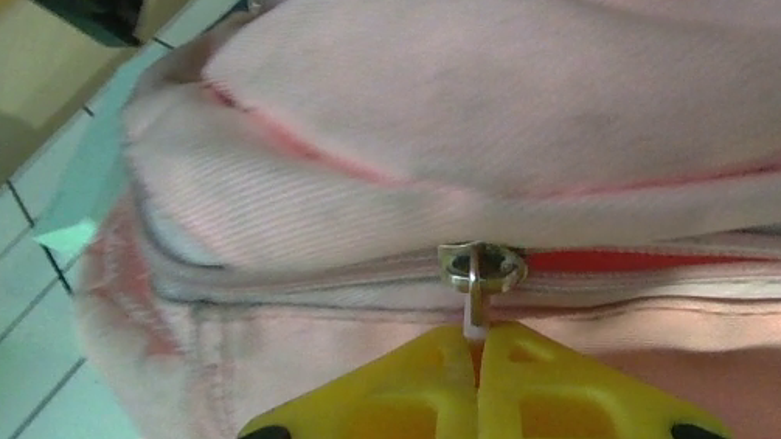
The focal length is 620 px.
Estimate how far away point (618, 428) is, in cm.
6.4
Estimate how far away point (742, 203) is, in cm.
8.0
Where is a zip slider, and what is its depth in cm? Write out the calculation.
Location: (480, 269)
Endpoints: (462, 292), (526, 267)
Apparent span = √((526 − 462)² + (292 − 267)²) = 69 px
True span ≈ 1.0 cm
Depth = focal length × true span / apparent span = 620 × 1.0 / 69 = 9.0 cm
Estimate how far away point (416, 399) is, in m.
0.071
